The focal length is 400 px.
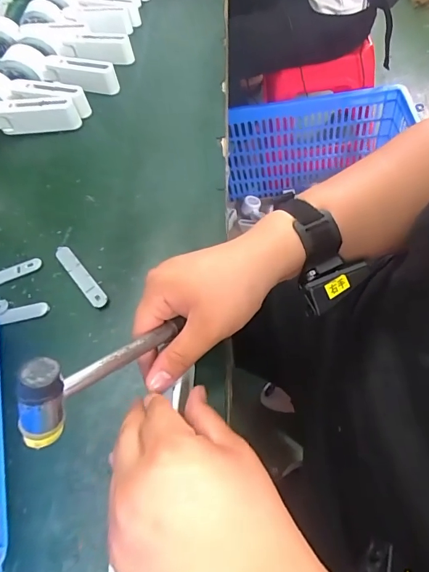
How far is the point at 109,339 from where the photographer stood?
0.405 metres

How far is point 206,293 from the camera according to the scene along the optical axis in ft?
1.014

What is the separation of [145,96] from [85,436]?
433 millimetres

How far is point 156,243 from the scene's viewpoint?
0.440 meters

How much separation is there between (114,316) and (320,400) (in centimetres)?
26.0

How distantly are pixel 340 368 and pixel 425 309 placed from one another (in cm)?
15.0

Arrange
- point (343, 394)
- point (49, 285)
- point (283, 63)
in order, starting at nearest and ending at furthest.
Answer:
point (343, 394)
point (49, 285)
point (283, 63)

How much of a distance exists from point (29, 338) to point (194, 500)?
0.880 feet

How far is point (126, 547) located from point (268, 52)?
97.0 centimetres

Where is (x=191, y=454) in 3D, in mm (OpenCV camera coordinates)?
(-10, 87, 229)

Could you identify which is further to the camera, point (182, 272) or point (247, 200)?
point (247, 200)

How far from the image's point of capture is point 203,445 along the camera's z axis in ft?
0.779

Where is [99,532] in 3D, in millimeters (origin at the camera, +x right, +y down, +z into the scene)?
(-81, 177, 335)

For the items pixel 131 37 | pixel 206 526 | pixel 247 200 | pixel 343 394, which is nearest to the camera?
pixel 206 526

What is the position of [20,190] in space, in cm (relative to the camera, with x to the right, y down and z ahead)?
(-23.7, -12.3, 52.0)

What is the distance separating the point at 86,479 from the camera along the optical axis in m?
0.354

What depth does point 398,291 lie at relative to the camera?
1.031ft

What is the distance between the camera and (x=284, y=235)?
0.319 meters

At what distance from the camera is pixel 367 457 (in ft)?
1.115

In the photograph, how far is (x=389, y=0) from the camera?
85.2 centimetres

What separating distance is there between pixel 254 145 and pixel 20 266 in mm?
828
